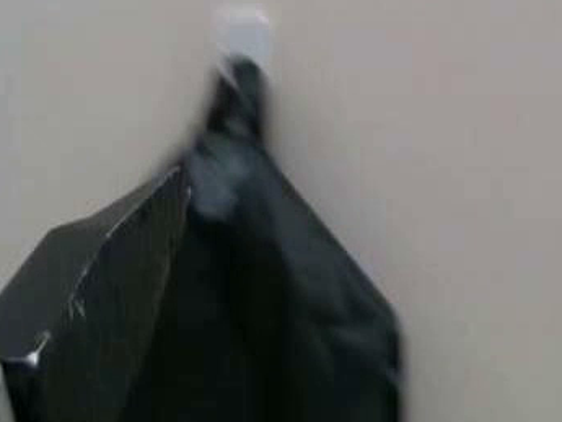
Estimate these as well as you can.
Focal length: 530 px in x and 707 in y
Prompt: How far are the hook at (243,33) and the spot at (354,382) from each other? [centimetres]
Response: Roughly 24 centimetres.

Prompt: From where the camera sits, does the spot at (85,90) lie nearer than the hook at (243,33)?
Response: No.

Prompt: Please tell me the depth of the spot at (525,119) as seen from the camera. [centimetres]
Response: Roughly 39 centimetres.

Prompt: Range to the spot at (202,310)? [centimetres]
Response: Roughly 48 centimetres.

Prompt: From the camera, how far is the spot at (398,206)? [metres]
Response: Roughly 0.43 metres.

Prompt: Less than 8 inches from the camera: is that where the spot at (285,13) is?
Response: No.

